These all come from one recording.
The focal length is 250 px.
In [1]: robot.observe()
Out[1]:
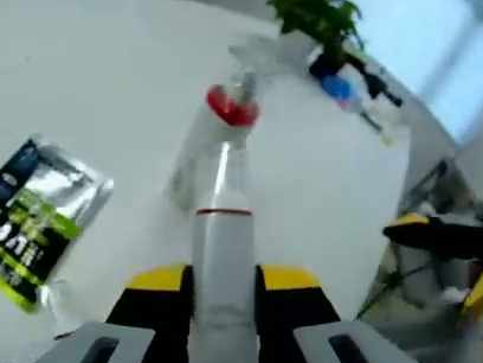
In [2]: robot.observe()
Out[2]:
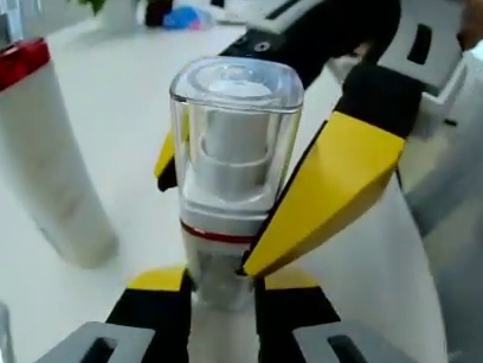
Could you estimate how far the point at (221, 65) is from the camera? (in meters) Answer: 0.062
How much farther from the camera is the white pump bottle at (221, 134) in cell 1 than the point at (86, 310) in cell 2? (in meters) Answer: 0.079
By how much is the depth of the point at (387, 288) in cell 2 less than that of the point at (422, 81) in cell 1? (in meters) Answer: 1.389
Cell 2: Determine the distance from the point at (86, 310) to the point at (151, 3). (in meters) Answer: 0.888
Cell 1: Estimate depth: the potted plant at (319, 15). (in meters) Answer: 0.709
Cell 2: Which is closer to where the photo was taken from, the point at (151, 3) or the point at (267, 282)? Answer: point at (267, 282)
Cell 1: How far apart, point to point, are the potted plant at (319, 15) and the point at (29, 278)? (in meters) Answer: 0.980
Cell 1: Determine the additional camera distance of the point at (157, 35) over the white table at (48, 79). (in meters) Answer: 0.249
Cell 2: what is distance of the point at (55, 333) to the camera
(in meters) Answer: 0.096
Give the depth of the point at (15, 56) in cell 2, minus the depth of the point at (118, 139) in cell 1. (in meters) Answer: -0.222
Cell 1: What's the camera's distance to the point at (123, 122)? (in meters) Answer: 0.297
